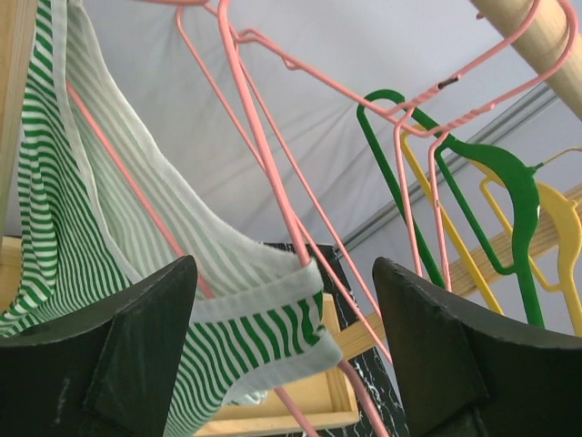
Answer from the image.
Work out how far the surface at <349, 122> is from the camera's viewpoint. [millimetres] 528 mm
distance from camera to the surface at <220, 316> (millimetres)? 178 mm
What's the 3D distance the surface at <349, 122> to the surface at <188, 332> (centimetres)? 41.9 cm
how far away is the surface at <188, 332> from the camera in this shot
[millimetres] 194 mm
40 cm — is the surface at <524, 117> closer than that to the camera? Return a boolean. false
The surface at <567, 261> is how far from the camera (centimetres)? 37.3 cm
